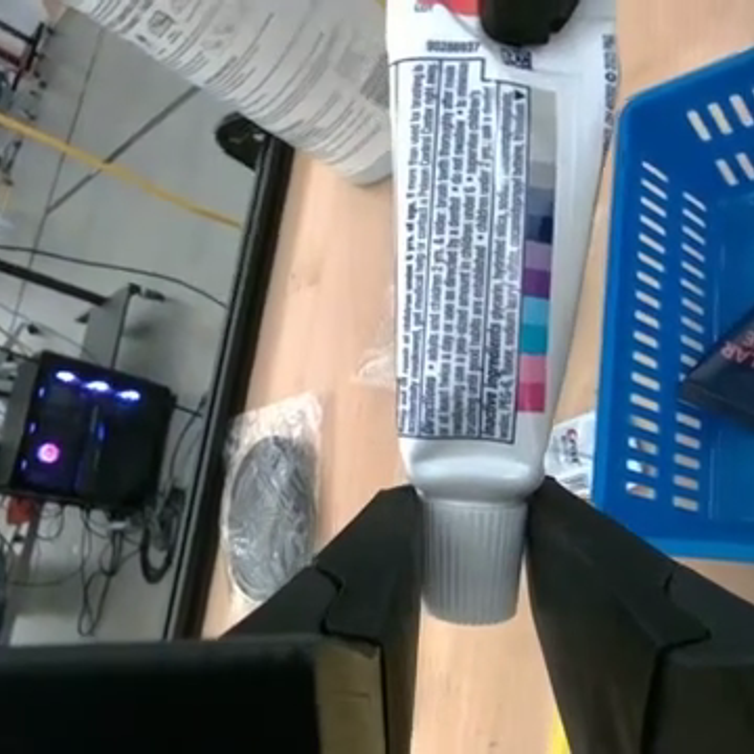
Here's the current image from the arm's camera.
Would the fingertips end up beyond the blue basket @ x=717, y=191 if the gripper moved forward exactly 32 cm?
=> Yes.
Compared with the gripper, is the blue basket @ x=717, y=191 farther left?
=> No.
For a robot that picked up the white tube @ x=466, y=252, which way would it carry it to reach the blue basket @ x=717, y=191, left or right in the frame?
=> right
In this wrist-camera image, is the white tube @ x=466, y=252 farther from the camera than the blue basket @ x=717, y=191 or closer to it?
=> closer
